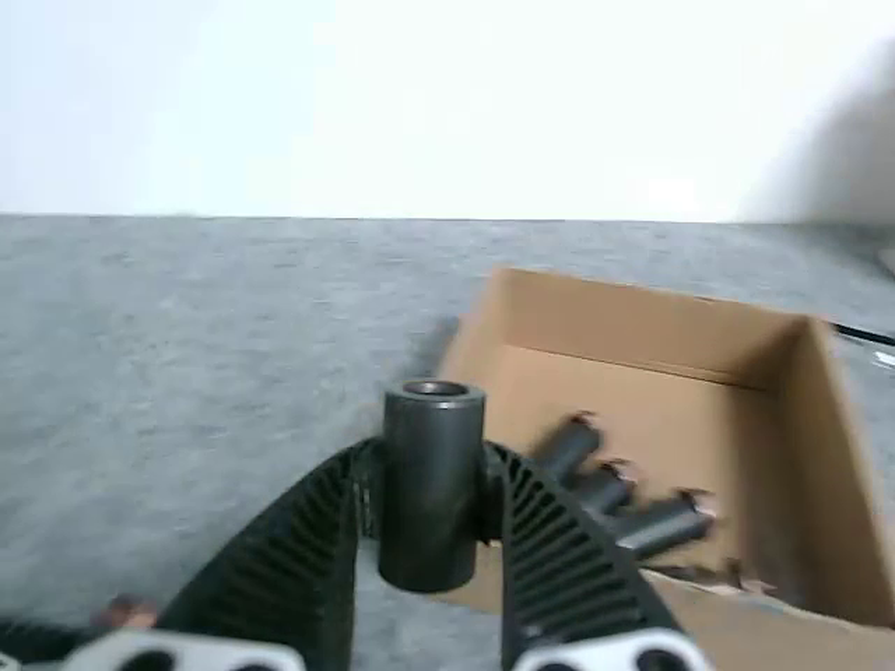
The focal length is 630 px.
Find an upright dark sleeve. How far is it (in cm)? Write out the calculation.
Location: (432, 488)
Opposite edges: (383, 484), (481, 487)
Size in the image = √((481 - 383)² + (487 - 484)²) = 98 px
Real size ≈ 1.9 cm
Distance = focal length × real size / size in the image = 630 × 1.9 / 98 = 12.2 cm
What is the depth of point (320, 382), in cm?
31.2
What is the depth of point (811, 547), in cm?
23.7
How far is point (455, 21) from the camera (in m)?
0.393
